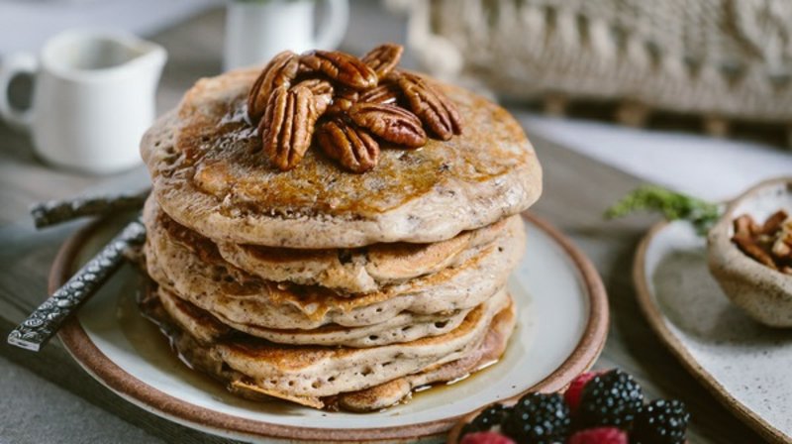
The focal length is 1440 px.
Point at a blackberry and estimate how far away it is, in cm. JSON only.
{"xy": [609, 400], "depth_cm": 40.5}
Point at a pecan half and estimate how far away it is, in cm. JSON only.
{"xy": [288, 125], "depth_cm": 43.4}
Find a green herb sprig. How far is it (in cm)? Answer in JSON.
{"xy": [667, 206], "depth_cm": 56.6}
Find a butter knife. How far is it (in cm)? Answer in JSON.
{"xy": [75, 290], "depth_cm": 46.6}
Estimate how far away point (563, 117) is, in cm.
77.0
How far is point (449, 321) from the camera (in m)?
0.45
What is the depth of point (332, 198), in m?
0.42
